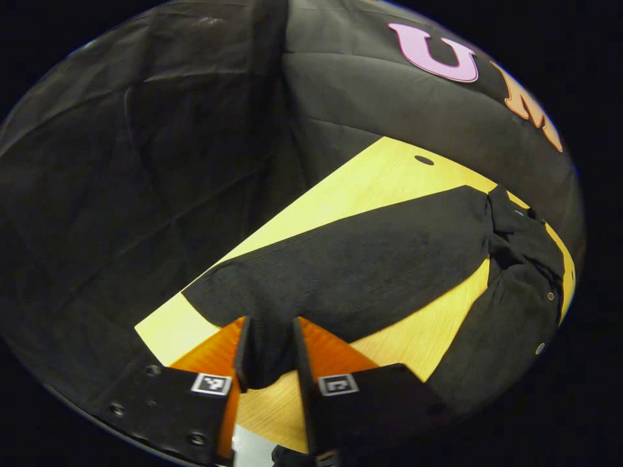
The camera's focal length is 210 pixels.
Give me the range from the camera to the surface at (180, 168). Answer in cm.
The surface at (180, 168) sits about 36.0 centimeters away.

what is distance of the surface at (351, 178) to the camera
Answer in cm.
Depth: 28.9 centimeters.

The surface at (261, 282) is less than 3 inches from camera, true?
no

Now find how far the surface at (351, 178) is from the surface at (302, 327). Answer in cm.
My estimate is 24.3 centimeters.

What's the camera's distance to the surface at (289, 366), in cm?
Somewhere near 10.6 centimeters.

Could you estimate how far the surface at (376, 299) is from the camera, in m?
Depth: 0.150 meters.

